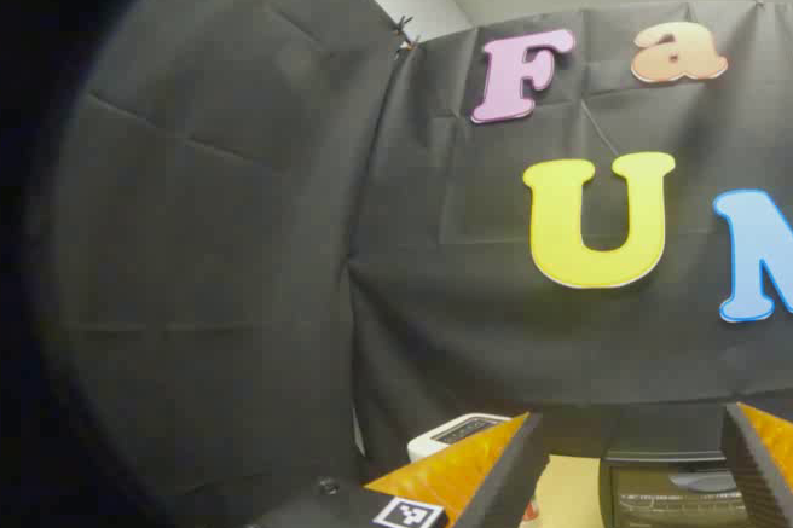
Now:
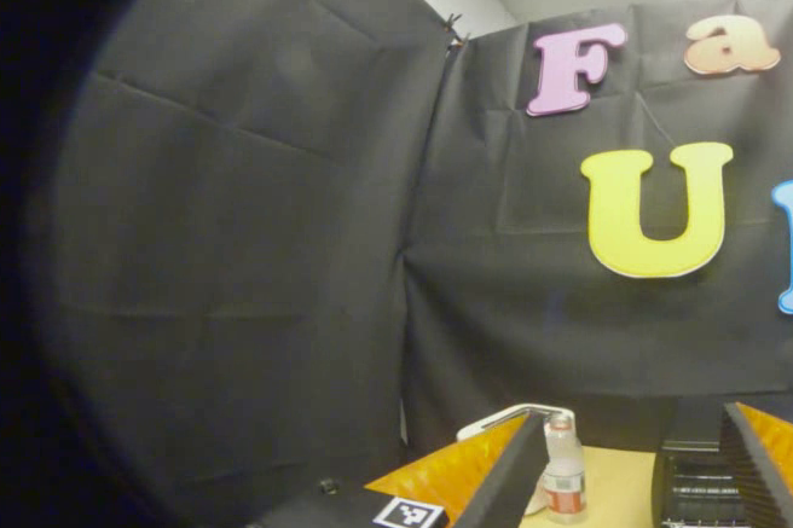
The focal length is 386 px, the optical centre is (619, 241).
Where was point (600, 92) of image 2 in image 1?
[545, 99]
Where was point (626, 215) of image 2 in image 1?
[568, 225]
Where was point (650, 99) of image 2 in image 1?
[595, 107]
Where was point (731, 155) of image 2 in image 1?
[674, 164]
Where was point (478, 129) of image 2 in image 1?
[423, 136]
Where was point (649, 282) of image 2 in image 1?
[591, 292]
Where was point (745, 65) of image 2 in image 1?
[691, 74]
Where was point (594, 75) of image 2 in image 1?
[539, 82]
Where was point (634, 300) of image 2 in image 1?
[576, 309]
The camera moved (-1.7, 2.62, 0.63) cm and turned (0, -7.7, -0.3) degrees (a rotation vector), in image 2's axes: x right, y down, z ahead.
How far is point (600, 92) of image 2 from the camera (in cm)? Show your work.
Same point in image 1: (545, 99)
Lens distortion: too large to triangulate
Estimated depth ≈ 100.6 cm
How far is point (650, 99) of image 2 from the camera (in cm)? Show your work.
Same point in image 1: (595, 107)
Lens distortion: too large to triangulate
Estimated depth ≈ 95.6 cm
